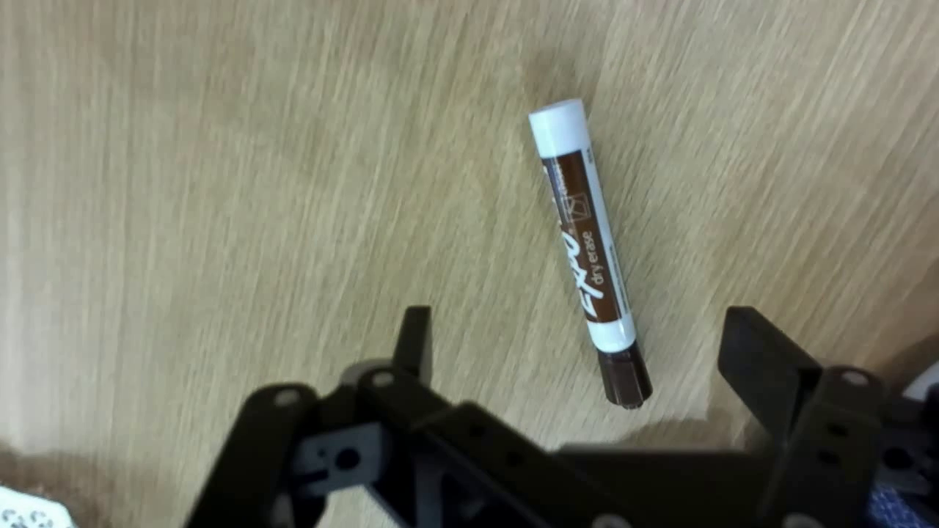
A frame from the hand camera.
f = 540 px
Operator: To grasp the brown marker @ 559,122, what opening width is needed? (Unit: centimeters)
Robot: My estimate is 1.6 centimeters.
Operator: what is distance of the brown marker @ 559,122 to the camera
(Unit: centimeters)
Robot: Roughly 17.0 centimeters from the viewpoint.
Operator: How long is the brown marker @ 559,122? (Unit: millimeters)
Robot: 115 millimeters, roughly.
